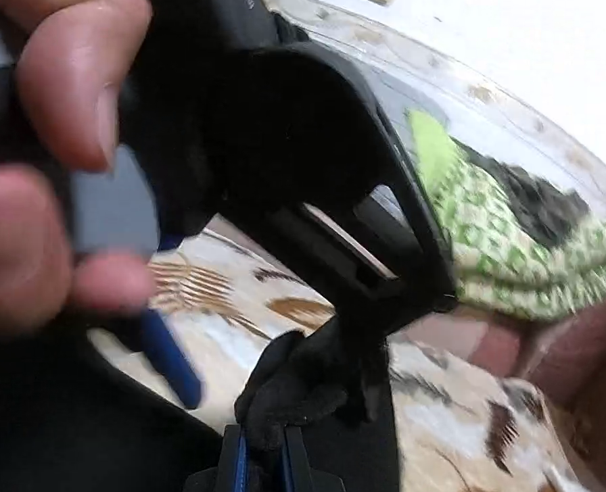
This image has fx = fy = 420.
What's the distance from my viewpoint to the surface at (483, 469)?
33.2 cm
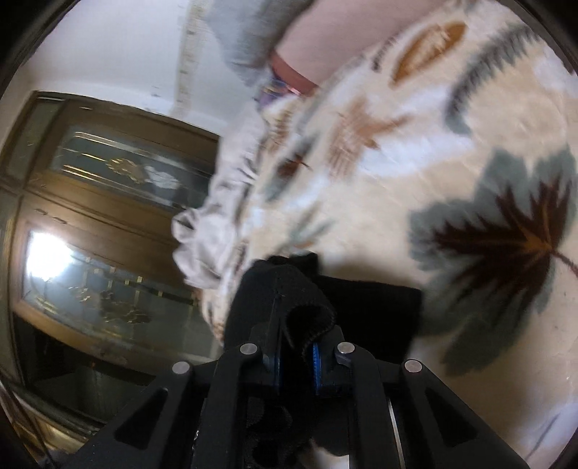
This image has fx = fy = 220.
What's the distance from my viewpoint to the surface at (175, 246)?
118.3 cm
